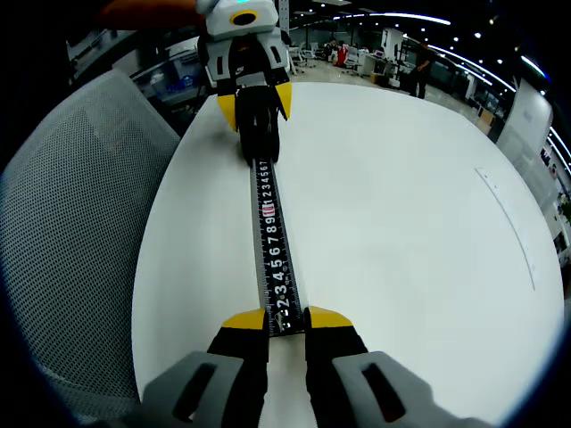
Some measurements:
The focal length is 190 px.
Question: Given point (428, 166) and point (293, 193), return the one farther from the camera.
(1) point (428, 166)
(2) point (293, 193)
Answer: (1)

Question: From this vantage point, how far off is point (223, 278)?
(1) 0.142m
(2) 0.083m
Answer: (1)

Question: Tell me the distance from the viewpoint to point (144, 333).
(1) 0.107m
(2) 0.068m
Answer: (1)

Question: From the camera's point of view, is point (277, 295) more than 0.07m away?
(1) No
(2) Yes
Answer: (2)

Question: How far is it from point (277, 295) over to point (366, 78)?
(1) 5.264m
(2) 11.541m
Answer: (1)

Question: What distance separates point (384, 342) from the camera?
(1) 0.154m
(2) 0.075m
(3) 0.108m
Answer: (3)

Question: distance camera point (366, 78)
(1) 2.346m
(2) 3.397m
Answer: (2)

